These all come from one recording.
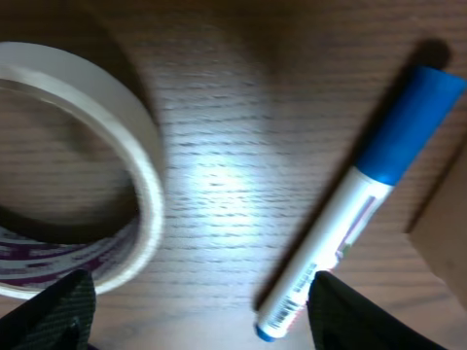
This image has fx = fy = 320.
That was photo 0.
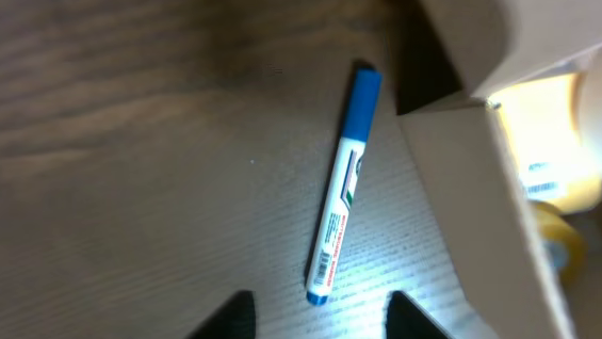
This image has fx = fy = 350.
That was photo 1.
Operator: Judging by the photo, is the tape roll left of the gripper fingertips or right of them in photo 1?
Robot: Right
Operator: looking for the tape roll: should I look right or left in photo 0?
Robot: Left
